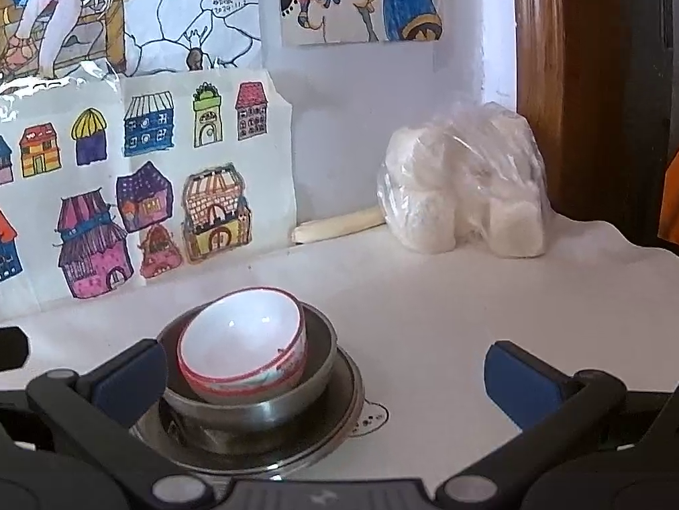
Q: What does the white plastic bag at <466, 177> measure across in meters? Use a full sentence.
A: Width-wise, the white plastic bag at <466, 177> comes in at 0.190 meters.
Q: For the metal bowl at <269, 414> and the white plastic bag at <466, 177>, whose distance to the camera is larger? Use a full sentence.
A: Between the metal bowl at <269, 414> and the white plastic bag at <466, 177>, the more distant from the lens is the white plastic bag.
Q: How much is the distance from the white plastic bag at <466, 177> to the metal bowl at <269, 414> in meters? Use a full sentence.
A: Taking depth into account, the white plastic bag at <466, 177> and the metal bowl at <269, 414> are 0.353 meters apart.
